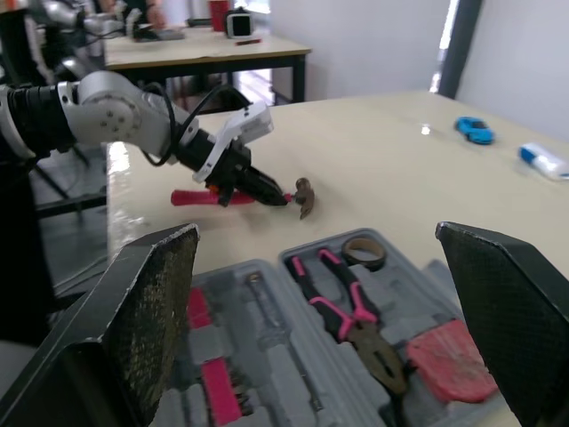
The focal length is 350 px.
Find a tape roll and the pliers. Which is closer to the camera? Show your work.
Tape roll: at (362, 251), depth ≈ 36.3 cm
Pliers: at (356, 328), depth ≈ 27.8 cm
Comparison: 27.8 < 36.3
Answer: pliers
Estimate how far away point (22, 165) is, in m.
0.341
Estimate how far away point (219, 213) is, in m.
0.433
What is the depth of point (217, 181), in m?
0.394
